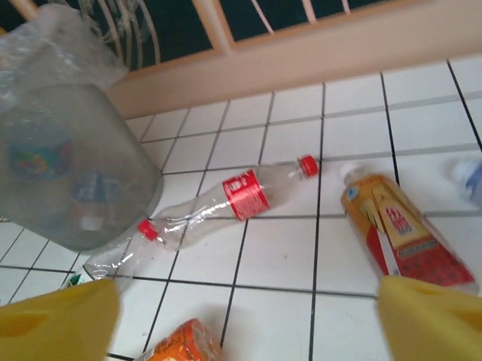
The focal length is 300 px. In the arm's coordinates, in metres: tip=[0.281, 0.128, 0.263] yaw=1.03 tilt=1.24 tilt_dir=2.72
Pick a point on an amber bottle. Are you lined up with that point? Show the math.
Amber bottle: pixel (395, 237)
Where the gripper would land, going straight down: below the image
Error right in the image ≈ 0.083 m
Error up in the image ≈ 0.113 m
Image right, in the arm's axes = (cos(yaw), sin(yaw)) = (cos(1.03), sin(1.03)) = (0.515, 0.857)
Image up, in the arm's axes = (-sin(yaw), cos(yaw)) = (-0.857, 0.515)
Move = error right · image right + error up · image up = 0.083 · (0.515, 0.857) + 0.113 · (-0.857, 0.515) = (-0.054, 0.129) m
Target = tip + move = (0.281, 0.128) + (-0.054, 0.129) = (0.227, 0.257) m
Distance to move = √((-0.054)² + 0.129²) = 0.140 m
Lined up (within 0.02 m)? 0.140 ≥ 0.02, so no
